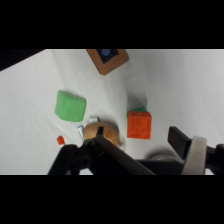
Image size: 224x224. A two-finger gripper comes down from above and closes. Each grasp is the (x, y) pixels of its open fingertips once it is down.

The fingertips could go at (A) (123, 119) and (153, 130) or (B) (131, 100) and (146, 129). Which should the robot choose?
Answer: A

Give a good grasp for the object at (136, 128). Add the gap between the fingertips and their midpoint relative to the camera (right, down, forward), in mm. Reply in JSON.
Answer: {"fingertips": [[123, 122], [153, 124]], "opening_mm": 74, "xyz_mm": [64, 26, 303]}

